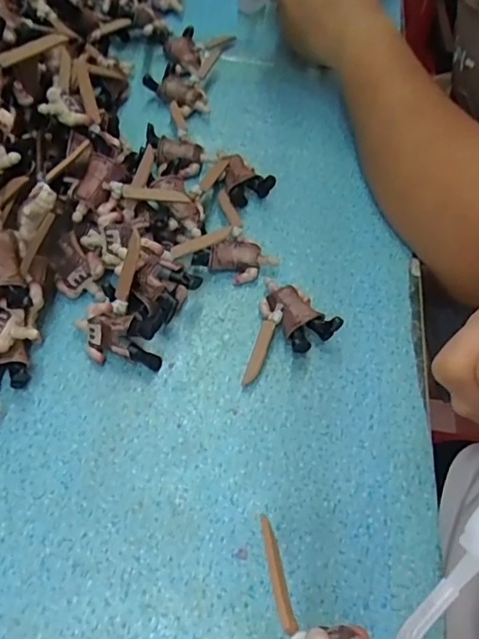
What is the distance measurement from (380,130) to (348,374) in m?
0.197

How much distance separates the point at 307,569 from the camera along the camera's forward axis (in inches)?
11.08

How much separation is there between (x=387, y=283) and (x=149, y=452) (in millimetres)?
206

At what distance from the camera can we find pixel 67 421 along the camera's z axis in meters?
0.314

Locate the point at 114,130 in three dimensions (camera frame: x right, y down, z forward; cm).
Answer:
(-9.3, -14.1, 38.8)

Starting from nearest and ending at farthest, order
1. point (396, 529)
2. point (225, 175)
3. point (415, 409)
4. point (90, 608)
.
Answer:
point (90, 608)
point (396, 529)
point (415, 409)
point (225, 175)

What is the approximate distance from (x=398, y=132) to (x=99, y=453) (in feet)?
0.979

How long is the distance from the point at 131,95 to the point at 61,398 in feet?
0.949

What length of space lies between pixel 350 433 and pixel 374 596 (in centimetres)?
8.8

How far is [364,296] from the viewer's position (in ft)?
1.237

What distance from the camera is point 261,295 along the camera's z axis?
36.9 centimetres

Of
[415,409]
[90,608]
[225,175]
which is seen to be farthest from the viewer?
[225,175]

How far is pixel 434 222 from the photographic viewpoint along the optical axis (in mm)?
364

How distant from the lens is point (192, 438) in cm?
31.3

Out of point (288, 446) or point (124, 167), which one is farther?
point (124, 167)

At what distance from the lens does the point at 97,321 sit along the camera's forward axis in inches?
12.75

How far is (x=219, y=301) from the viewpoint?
1.197ft

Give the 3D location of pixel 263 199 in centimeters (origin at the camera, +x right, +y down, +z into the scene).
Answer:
(1.8, -9.4, 41.3)

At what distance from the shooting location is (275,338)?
0.354m

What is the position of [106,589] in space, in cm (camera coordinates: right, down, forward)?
(-6.8, 13.8, 26.9)

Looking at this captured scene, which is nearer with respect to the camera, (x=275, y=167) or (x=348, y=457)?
(x=348, y=457)

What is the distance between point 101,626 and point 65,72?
363mm
